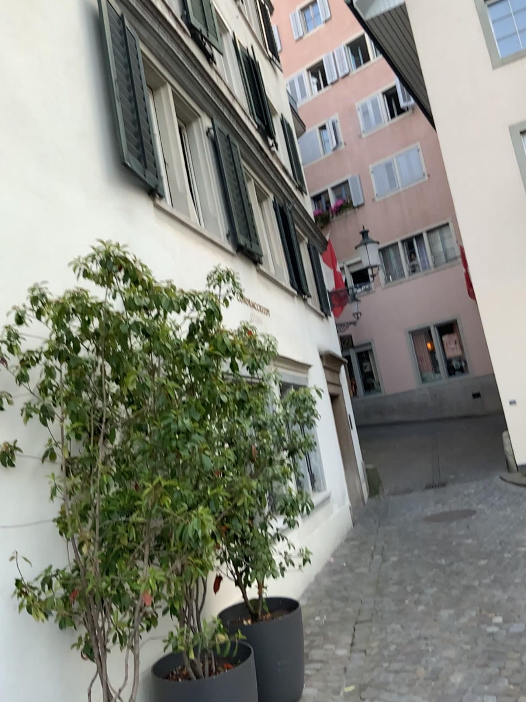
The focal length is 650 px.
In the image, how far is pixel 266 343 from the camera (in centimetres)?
334

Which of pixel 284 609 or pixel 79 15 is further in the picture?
pixel 79 15

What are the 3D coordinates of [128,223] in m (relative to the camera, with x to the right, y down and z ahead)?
(-0.92, -0.87, 4.47)

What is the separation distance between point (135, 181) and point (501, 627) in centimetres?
404

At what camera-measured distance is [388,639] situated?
182 inches

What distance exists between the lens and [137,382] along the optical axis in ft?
8.87

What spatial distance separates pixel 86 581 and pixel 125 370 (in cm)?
86

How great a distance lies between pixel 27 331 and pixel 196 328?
860 mm

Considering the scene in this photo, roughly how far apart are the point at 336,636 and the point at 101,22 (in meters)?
4.76

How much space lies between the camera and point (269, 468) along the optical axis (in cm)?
357

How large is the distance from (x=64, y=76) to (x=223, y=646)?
11.5 ft

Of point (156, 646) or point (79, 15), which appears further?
point (79, 15)

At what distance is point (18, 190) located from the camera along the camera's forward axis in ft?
11.3

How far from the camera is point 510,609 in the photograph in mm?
4829

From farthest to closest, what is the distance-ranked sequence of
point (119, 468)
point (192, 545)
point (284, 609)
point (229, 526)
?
point (284, 609)
point (229, 526)
point (119, 468)
point (192, 545)

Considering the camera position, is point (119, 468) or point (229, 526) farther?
point (229, 526)

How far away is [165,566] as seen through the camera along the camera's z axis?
8.60 feet

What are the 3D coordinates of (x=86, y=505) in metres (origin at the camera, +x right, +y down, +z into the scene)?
(-0.76, 0.66, 2.82)

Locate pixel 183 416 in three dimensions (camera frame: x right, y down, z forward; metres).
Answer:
(-0.33, 0.27, 2.71)

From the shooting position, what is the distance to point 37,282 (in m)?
3.37

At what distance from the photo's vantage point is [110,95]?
15.0ft

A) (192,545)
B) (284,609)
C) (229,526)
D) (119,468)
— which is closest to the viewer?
(192,545)

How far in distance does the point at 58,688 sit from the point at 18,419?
121 cm
